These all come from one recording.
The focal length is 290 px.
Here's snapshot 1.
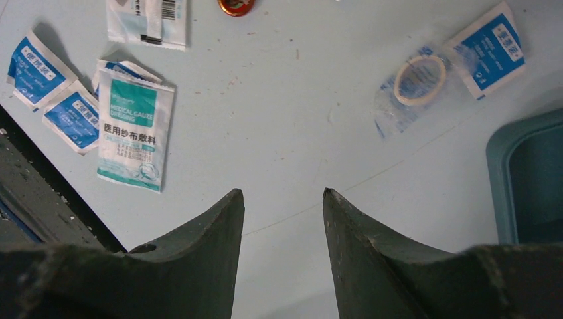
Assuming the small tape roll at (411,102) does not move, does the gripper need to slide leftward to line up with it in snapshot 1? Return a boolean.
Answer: false
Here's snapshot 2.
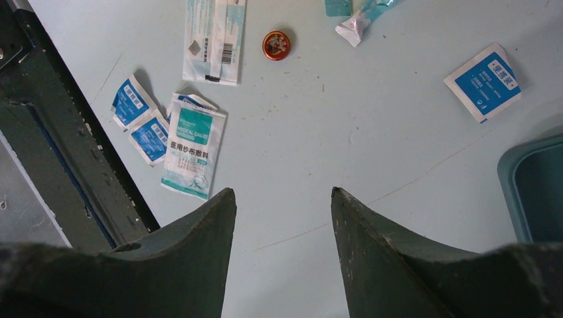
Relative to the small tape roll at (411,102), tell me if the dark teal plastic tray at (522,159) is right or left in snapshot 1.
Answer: right
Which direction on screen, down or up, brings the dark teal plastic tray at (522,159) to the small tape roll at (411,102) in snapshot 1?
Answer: up
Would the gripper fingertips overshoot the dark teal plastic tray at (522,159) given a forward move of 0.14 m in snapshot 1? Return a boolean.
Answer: true
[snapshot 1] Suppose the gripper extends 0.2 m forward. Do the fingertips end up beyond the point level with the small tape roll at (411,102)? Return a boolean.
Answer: true
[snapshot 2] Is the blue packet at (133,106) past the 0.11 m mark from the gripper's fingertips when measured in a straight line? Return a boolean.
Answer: true
